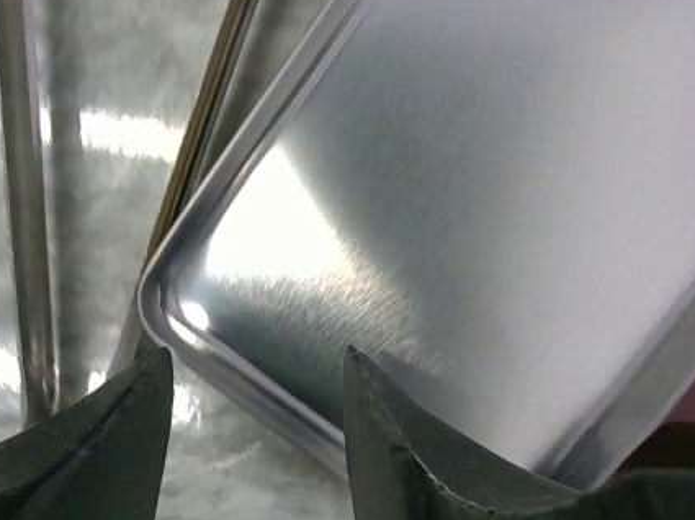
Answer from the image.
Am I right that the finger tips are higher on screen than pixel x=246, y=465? Yes.
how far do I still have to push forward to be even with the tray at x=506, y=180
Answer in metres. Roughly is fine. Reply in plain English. The fingertips would draw level with the tray at x=506, y=180 after a forward move of 0.06 m.
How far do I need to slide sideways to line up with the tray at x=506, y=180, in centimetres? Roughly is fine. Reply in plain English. Taken left-right from the claw, the tray at x=506, y=180 is located 7 cm to the right.
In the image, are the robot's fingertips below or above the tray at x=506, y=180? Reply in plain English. The robot's fingertips appear below the tray at x=506, y=180 in the image.
